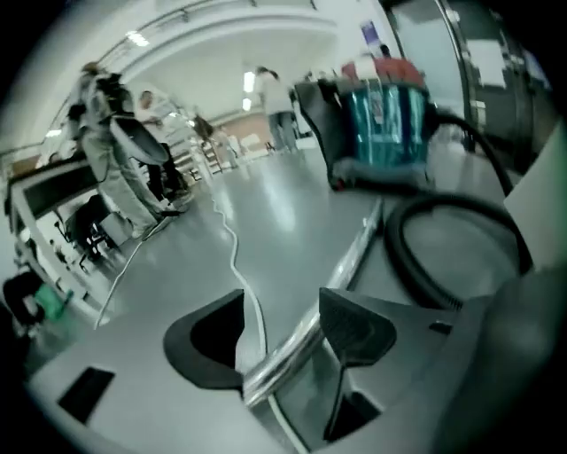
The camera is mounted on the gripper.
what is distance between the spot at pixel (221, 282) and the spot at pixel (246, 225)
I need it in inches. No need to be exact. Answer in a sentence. The distance is about 9 inches.
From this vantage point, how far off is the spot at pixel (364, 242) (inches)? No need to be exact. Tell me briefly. Maybe 9 inches.
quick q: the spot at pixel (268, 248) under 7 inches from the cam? No.
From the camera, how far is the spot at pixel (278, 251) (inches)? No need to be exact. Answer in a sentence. The spot at pixel (278, 251) sits about 12 inches away.
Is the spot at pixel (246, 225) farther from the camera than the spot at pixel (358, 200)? Yes.
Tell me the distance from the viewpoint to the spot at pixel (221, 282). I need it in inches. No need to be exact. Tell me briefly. About 11 inches from the camera.
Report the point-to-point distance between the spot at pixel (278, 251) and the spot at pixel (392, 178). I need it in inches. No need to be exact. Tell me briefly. ~15 inches
